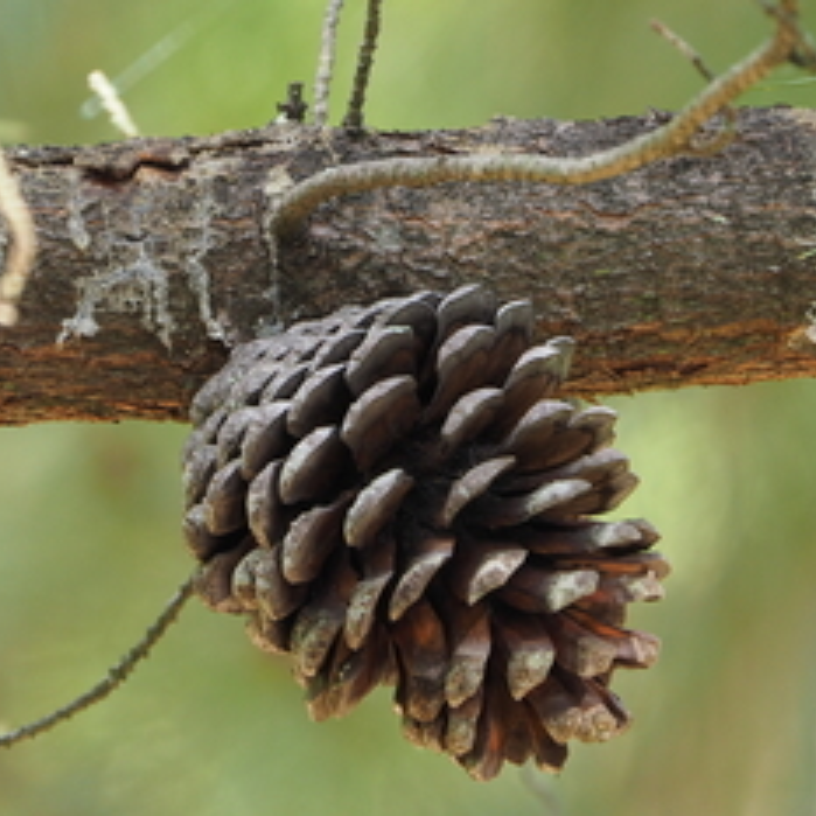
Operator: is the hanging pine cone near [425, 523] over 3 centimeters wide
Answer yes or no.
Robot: Yes.
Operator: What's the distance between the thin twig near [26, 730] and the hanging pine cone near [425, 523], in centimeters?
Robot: About 8 centimeters.
